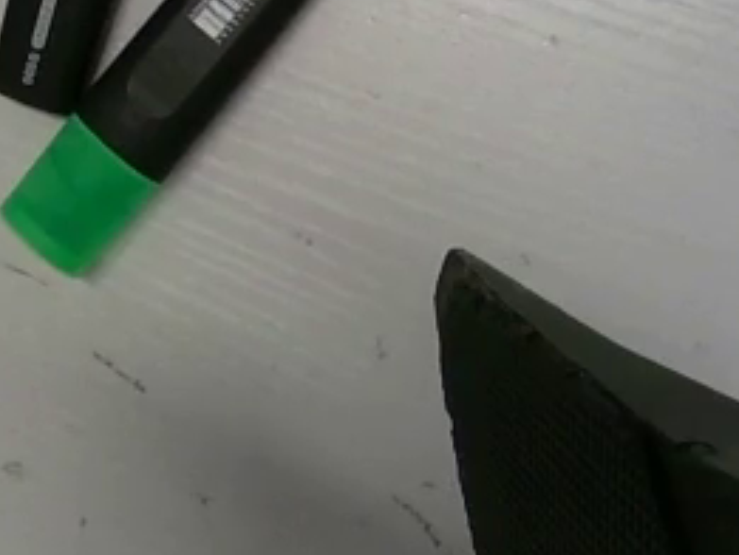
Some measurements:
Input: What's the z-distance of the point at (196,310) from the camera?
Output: The depth is 27.1 cm.
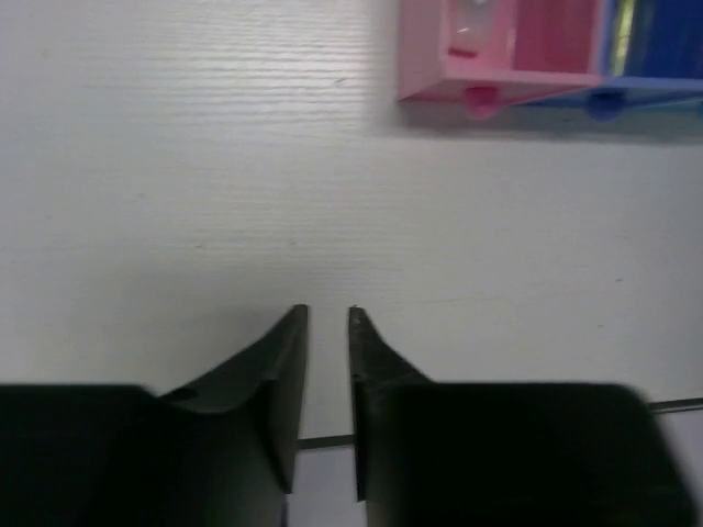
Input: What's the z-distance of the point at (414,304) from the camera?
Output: The depth is 28.3 cm.
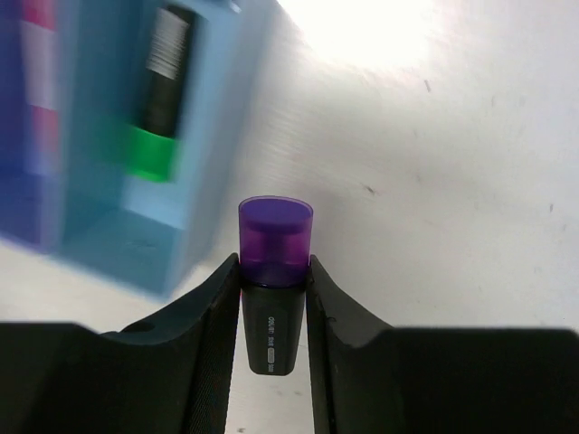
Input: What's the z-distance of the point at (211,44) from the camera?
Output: The depth is 20.9 cm.
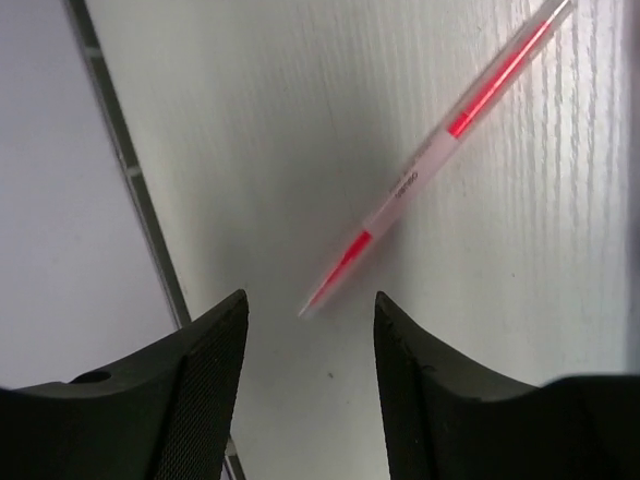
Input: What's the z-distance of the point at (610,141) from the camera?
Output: The depth is 14.8 cm.
